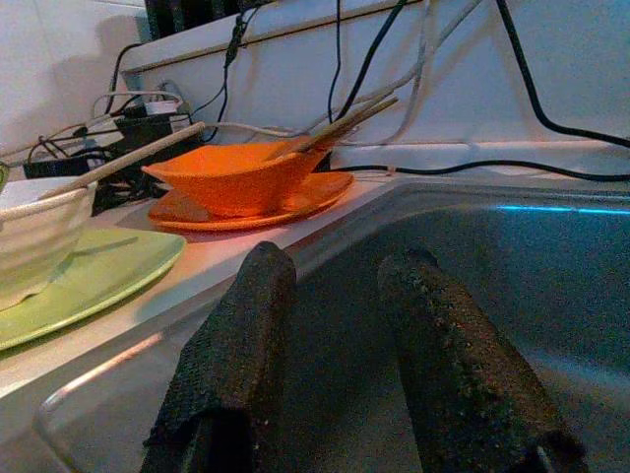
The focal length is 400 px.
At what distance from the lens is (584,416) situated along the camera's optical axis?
0.323 metres

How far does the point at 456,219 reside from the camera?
359mm

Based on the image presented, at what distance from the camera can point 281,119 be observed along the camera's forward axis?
575mm

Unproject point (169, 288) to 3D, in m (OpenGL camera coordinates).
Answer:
(-0.094, -0.036, -0.255)

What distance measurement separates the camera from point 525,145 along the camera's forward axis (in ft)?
1.324

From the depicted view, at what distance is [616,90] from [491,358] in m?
0.402

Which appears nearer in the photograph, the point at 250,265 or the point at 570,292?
the point at 250,265

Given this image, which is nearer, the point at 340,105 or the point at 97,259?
the point at 97,259

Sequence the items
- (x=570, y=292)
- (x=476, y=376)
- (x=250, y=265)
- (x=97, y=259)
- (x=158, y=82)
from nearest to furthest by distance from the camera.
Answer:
1. (x=476, y=376)
2. (x=250, y=265)
3. (x=97, y=259)
4. (x=570, y=292)
5. (x=158, y=82)

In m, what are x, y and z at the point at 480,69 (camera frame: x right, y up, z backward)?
(0.170, 0.167, -0.402)

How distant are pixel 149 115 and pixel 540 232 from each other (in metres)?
0.588

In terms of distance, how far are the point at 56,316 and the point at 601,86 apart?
458 mm

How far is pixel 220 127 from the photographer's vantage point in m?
0.658

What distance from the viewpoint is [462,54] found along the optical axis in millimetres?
406

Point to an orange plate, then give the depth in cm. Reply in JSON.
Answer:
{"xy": [294, 202], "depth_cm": 38.2}

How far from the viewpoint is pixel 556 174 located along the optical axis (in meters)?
0.387

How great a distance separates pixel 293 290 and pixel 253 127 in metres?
0.544

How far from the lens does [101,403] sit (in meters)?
0.157
